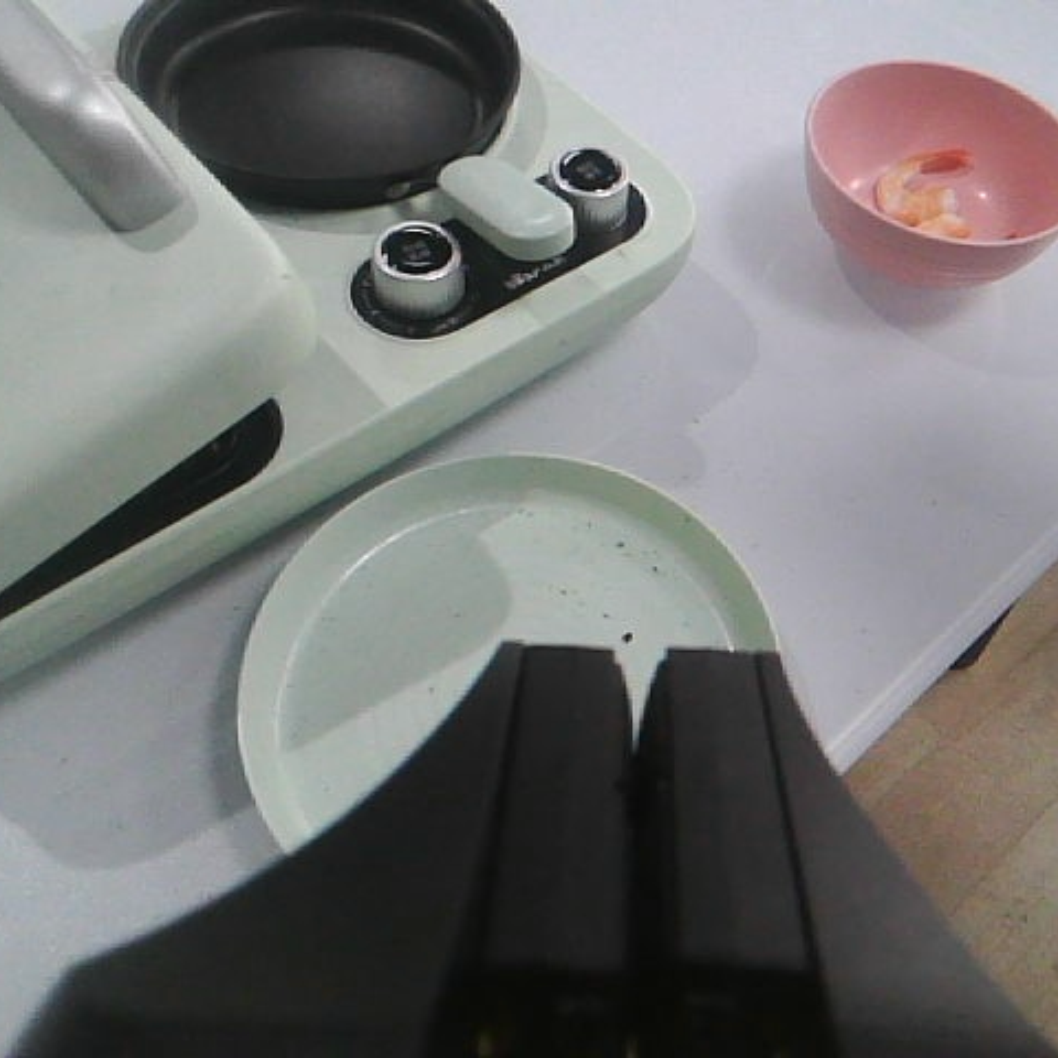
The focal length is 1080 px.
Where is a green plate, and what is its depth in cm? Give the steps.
Location: (466, 556)
Edges: (239, 705), (698, 522)
Size in the image = √((698 − 239)² + (705 − 522)²) = 494 px
Physical size ≈ 17.6 cm
Distance from the camera = focal length × physical size / size in the image = 1080 × 17.6 / 494 = 38.5 cm
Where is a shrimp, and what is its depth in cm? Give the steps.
Location: (926, 208)
Edges: (876, 192), (953, 192)
Size in the image = 953 − 876 = 77 px
Physical size ≈ 3.9 cm
Distance from the camera = focal length × physical size / size in the image = 1080 × 3.9 / 77 = 54.7 cm
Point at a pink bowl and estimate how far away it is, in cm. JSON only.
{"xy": [887, 111], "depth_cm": 55.6}
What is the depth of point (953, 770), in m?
1.25
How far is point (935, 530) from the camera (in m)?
0.46
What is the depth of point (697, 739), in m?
0.10
